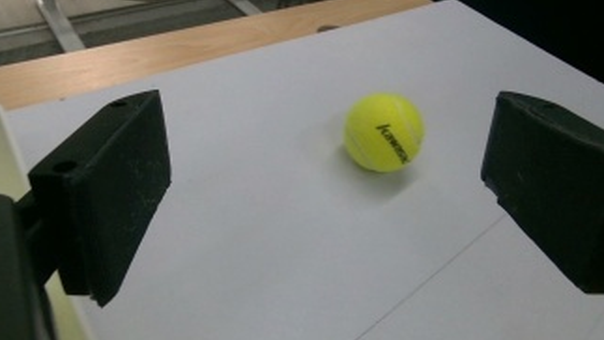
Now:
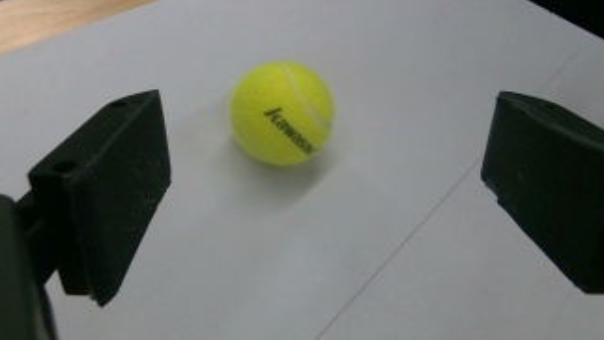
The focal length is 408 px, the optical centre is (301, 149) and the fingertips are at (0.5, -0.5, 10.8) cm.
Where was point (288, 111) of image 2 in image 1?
[394, 127]
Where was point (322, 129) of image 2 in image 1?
[415, 145]
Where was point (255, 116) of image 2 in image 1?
[368, 129]
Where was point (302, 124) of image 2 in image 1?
[403, 138]
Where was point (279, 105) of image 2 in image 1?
[388, 122]
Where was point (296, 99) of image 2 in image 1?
[400, 119]
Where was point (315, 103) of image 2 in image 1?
[412, 124]
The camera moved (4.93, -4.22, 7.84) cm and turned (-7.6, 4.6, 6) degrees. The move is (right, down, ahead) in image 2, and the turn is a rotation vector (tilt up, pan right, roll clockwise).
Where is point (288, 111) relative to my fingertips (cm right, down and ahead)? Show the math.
Match in image 1: (394, 127)
Lens distortion: small
Corrected for the turn = (394, 127) rotated by (7.6, -4.6, -6) degrees = (356, 65)
Shift in x = 356 − 288 = 68 px
Pixels from centre = 356 − 301 = 55 px
Depth = (focal length × move right − pixels from centre × move ahead) ÷ shift = (408 × 4.93 − 55 × 7.84) ÷ 68 = (2011.44 − 431.2) ÷ 68 = 1580.24 ÷ 68 = 23.2 cm
Right of the camera = (x − centre x) × depth ÷ focal length = (288 − 301) × 23.2 ÷ 408 = -0.7 cm
Down from the camera = (y − centre y) × depth ÷ focal length = (111 − 149) × 23.2 ÷ 408 = -2.2 cm
From the fingertips = (right, down, depth) − fingertips = (-0.7, -2.2, 23.2) − (0.5, -0.5, 10.8) = (-1.2, -1.7, 12.4) cm
Is that point where the fingertips would close? no
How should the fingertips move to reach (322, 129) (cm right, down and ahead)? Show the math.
Match in image 1: (415, 145)
Lens distortion: small
Corrected for the turn = (415, 145) rotated by (7.6, -4.6, -6) degrees = (378, 81)
Shift in x = 378 − 322 = 56 px
Pixels from centre = 378 − 301 = 77 px
Depth = (focal length × move right − pixels from centre × move ahead) ÷ shift = (408 × 4.93 − 77 × 7.84) ÷ 56 = (2011.44 − 603.68) ÷ 56 = 1407.76 ÷ 56 = 25.1 cm
Right of the camera = (x − centre x) × depth ÷ focal length = (322 − 301) × 25.1 ÷ 408 = 1.3 cm
Down from the camera = (y − centre y) × depth ÷ focal length = (129 − 149) × 25.1 ÷ 408 = -1.2 cm
From the fingertips = (right, down, depth) − fingertips = (1.3, -1.2, 25.1) − (0.5, -0.5, 10.8) = (0.8, -0.7, 14.3) cm
Is that point where the fingertips would close? no
